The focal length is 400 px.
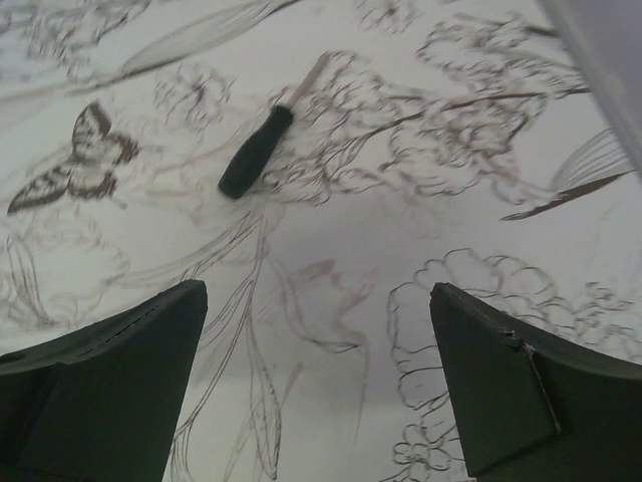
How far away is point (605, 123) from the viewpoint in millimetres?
283

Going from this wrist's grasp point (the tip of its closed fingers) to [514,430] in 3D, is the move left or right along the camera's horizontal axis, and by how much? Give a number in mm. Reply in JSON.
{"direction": "right", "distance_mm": 49}

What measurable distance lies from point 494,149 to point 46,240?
0.283m

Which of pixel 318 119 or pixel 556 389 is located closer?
pixel 556 389

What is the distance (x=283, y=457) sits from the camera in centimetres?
18.0

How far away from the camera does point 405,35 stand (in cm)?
31.3

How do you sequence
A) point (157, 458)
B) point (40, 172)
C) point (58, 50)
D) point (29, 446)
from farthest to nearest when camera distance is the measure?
point (58, 50) → point (40, 172) → point (157, 458) → point (29, 446)

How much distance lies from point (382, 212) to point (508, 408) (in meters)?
0.160

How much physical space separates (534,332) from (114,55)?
0.322 meters

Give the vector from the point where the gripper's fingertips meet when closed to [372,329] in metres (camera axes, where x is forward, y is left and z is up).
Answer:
(0.059, -0.031, -0.028)

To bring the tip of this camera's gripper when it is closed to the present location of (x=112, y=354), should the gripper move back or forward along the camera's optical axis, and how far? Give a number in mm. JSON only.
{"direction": "back", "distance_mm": 68}

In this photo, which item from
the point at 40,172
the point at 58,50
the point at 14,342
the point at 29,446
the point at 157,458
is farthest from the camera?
the point at 58,50

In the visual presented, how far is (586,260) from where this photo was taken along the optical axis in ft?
0.767

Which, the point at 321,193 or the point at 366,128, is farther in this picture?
the point at 366,128

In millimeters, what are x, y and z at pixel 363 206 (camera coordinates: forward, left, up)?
(241, -24, 23)

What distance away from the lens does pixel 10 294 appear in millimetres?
205

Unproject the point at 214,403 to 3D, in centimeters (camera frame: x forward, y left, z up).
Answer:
(18.8, 5.3, -7.7)

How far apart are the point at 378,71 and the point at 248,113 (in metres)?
0.104

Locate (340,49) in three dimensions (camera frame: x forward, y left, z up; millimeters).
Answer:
(302, -13, 149)

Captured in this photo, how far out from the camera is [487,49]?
0.311m

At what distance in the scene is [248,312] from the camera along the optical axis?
0.208 meters

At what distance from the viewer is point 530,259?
9.13 inches

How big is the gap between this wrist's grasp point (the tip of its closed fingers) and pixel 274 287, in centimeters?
7.0

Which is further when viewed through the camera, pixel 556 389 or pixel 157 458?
pixel 157 458

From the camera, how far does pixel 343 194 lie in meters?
0.244

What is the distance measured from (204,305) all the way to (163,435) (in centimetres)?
4.9

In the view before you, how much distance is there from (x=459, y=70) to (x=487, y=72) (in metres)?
0.021
